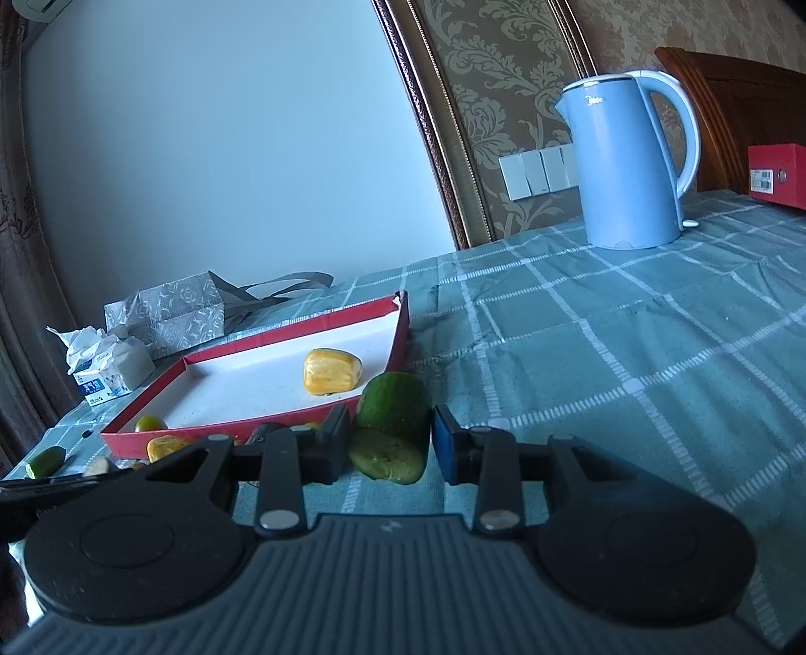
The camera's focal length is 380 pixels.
1. Depth to the blue kettle at <630, 187>, please. Use inches. Roughly is fine.
15
2. How wide do my fingers need to spread to hold the yellow fruit at <331, 372> (inches)? Roughly is fine.
2
3. Between the yellow fruit at <331, 372> and the box at <239, 385>, which is nearer the lens?
yellow fruit
4. So how far is the box at <239, 385> from the yellow fruit at <331, 372> (inches)? Roughly is fine.
6
